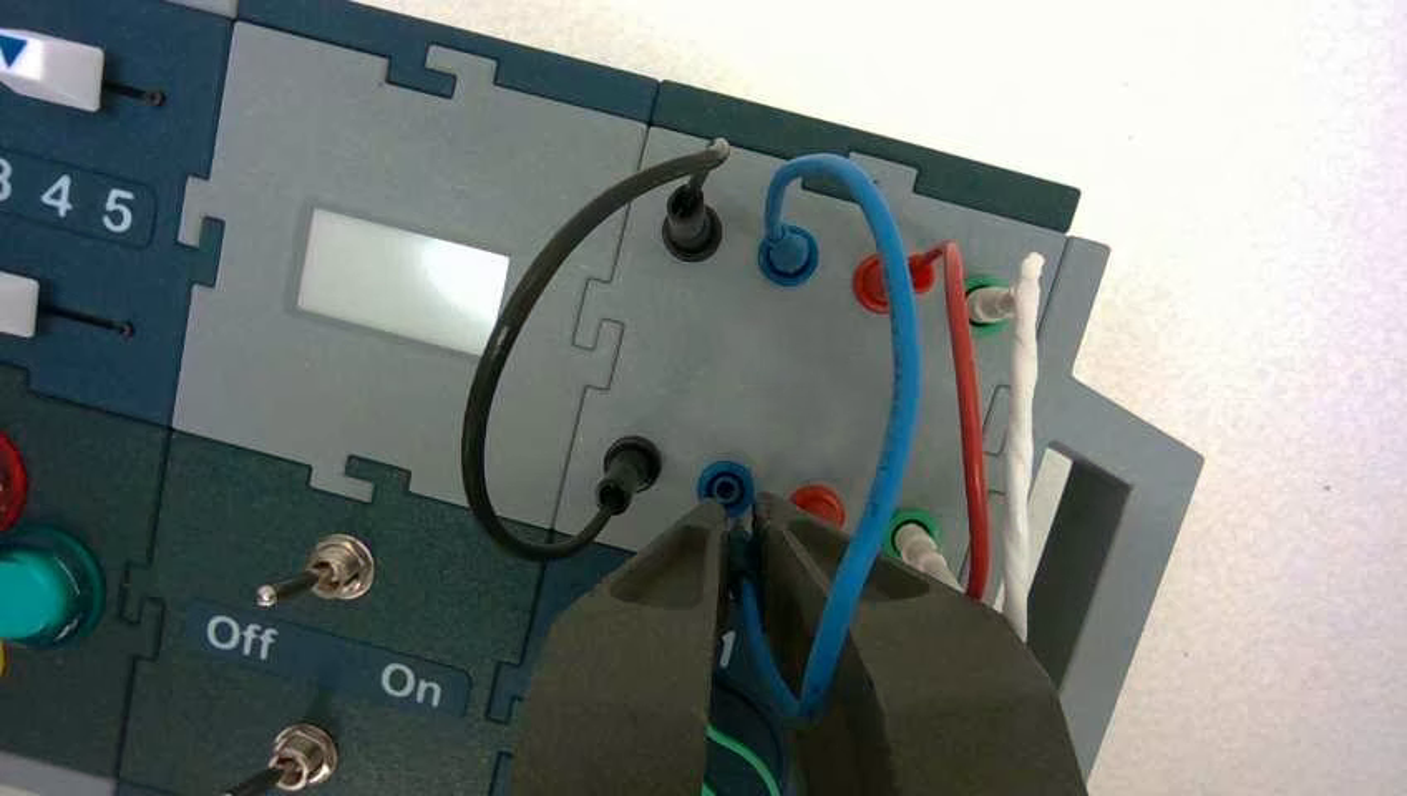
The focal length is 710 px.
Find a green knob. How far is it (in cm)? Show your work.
Location: (50, 576)
Endpoints: (52, 529), (52, 645)
Span in the image = 645 - 529 = 116 px
True span: about 3.0 cm
Distance from the camera = focal length * true span / span in the image = 710 * 3.0 / 116 = 18.4 cm
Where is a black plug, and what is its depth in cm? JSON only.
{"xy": [632, 456], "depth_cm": 16.3}
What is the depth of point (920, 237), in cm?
16.0
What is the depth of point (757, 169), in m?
0.160
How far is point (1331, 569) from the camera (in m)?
0.253
